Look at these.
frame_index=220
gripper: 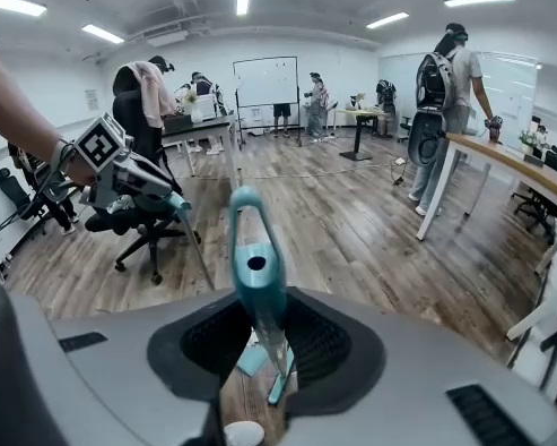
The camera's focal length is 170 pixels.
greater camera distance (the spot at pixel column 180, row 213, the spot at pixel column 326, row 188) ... spot at pixel column 326, row 188
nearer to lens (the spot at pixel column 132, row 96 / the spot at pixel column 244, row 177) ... spot at pixel column 132, row 96
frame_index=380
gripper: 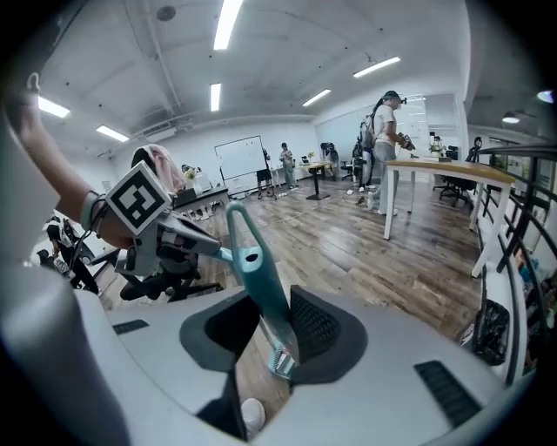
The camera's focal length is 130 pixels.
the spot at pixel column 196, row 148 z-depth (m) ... 3.70
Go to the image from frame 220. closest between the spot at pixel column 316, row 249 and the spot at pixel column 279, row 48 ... spot at pixel column 316, row 249
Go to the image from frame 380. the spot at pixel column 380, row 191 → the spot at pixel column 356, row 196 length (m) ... 1.00
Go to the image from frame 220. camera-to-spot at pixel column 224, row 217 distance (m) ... 1.45
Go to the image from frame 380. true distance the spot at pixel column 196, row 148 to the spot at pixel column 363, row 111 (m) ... 5.60
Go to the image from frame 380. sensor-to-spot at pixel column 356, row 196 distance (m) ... 2.41
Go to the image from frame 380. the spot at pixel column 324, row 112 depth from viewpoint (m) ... 4.26
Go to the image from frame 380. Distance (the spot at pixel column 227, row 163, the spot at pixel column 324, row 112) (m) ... 4.49
